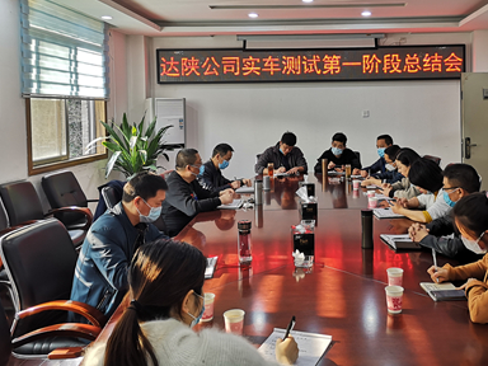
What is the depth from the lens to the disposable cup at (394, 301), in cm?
195.0
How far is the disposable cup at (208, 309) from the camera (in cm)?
208.7
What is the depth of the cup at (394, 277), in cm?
237.8
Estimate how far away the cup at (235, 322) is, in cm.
174.1
